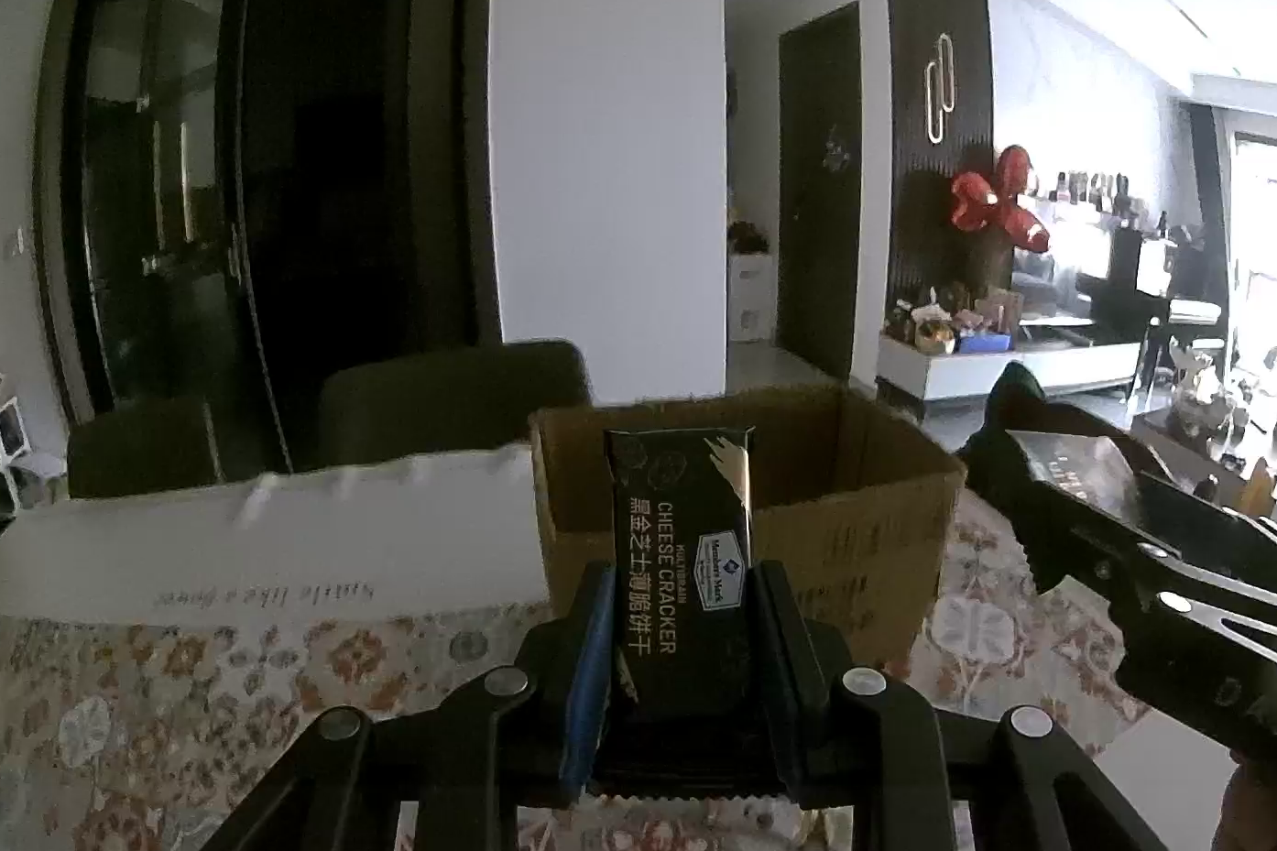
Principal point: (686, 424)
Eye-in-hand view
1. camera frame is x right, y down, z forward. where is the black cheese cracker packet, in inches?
(0.0, 0.4, 5.1)
